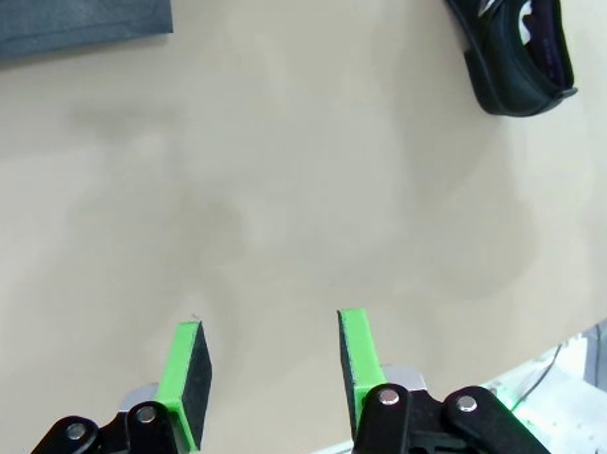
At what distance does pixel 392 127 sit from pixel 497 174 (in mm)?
142

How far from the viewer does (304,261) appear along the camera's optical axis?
414mm

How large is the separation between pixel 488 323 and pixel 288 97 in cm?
33.1

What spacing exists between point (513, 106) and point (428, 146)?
0.095 meters

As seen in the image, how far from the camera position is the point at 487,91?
44.3cm

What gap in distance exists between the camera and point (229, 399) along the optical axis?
406 mm

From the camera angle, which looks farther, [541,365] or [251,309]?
[541,365]

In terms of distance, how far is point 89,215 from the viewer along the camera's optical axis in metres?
0.343

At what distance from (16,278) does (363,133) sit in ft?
1.040

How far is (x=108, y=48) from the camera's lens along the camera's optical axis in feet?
1.088

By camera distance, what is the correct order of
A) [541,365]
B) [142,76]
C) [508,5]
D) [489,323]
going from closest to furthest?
[142,76], [508,5], [489,323], [541,365]

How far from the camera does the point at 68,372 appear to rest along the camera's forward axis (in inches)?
13.79

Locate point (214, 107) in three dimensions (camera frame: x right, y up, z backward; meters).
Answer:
(-0.070, 0.095, -0.369)

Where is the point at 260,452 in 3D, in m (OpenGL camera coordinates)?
(-0.038, -0.215, -0.424)

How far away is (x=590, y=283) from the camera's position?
0.579 meters

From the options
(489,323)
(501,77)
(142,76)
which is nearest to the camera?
(142,76)

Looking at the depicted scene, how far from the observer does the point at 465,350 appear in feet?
1.645

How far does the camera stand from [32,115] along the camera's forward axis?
0.317m

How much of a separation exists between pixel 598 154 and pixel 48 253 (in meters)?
0.640

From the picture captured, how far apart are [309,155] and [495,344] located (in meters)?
0.315

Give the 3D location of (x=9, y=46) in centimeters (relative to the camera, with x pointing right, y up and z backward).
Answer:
(-18.6, 11.5, -25.2)

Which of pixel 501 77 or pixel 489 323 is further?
pixel 489 323
